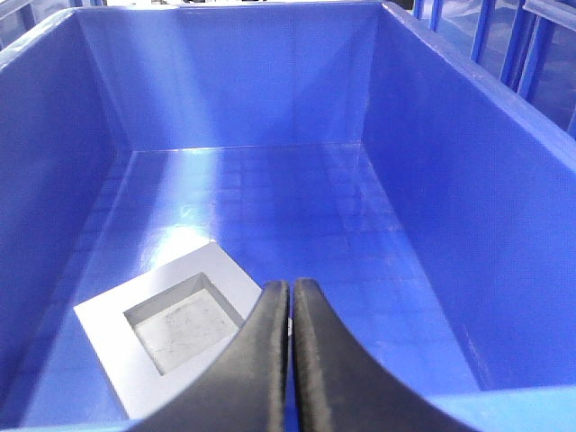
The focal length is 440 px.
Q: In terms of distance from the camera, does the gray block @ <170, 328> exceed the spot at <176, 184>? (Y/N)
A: N.
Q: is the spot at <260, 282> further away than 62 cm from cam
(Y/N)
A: N.
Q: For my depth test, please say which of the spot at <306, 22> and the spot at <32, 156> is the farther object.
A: spot at <306, 22>
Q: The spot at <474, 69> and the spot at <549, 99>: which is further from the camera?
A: spot at <549, 99>
